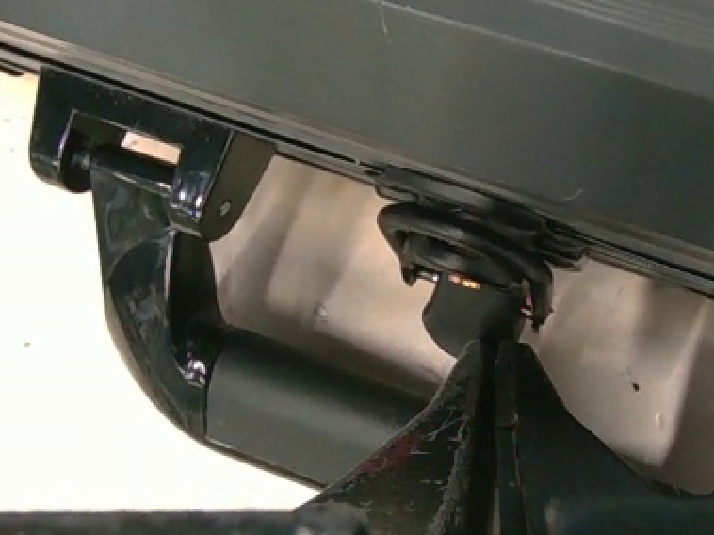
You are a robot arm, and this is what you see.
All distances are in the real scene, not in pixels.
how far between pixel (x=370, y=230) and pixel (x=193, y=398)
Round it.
0.05 m
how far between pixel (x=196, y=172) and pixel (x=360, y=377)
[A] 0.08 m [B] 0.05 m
B
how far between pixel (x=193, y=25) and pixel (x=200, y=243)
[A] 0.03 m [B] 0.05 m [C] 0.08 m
C
